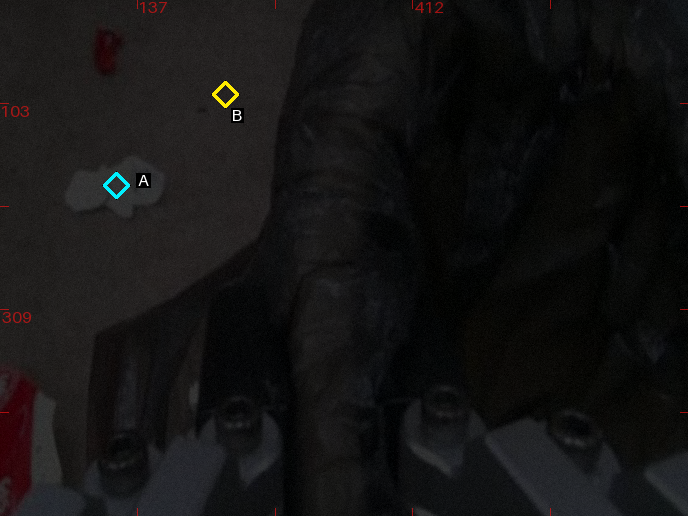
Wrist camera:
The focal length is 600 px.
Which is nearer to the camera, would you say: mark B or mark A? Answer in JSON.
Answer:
{"answer": "mark A"}
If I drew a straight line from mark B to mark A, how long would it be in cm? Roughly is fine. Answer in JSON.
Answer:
{"answer_cm": 21}
